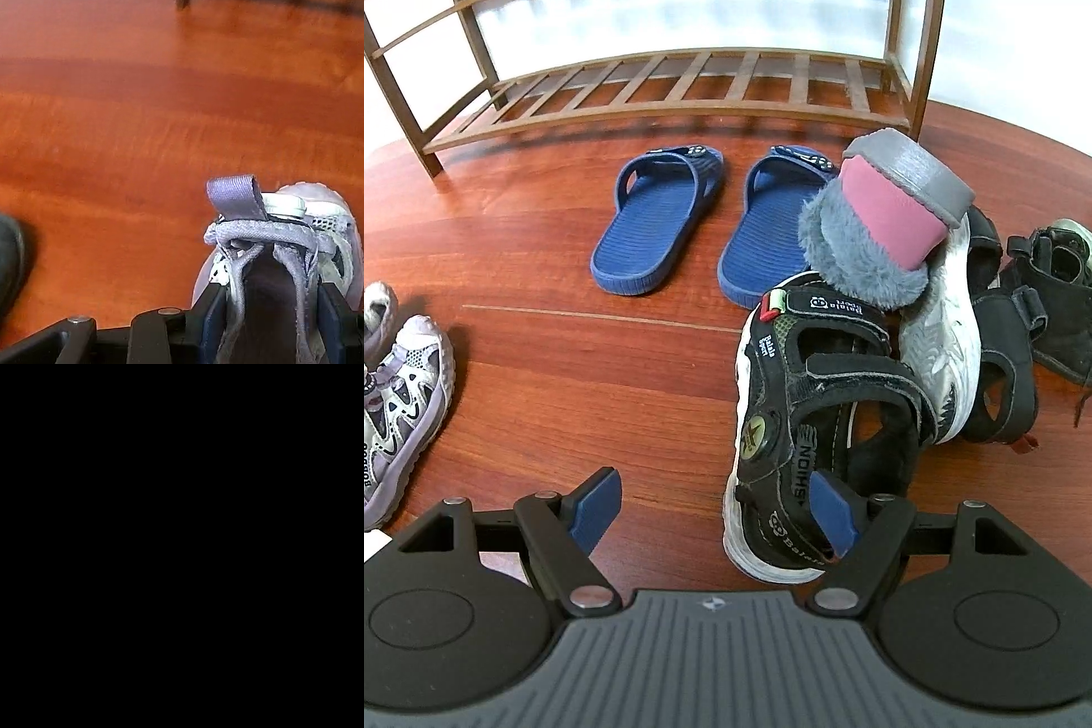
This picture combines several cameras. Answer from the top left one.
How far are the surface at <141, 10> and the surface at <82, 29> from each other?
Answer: 2.8 in
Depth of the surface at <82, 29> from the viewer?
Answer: 17.7 in
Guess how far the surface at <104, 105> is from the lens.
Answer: 14.3 in
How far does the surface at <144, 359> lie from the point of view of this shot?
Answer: 3.1 in
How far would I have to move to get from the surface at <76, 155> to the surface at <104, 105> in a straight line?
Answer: 2.3 in
